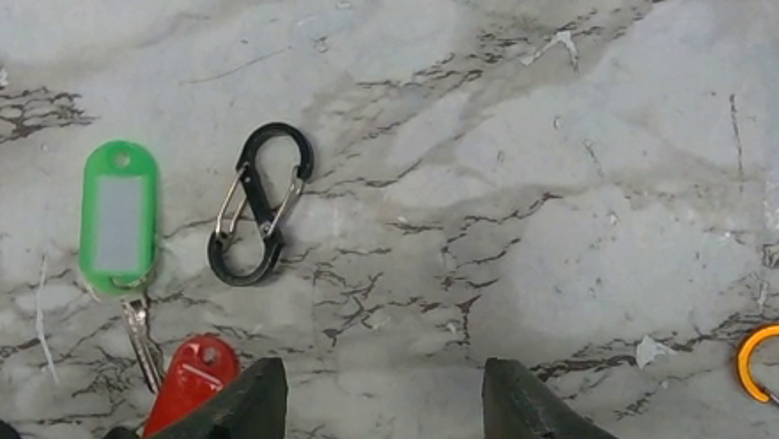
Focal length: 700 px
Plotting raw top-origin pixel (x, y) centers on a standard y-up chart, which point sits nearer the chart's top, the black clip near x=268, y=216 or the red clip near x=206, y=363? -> the red clip
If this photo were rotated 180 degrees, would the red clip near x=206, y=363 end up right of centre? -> yes
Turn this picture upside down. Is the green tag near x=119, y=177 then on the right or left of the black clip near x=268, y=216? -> right
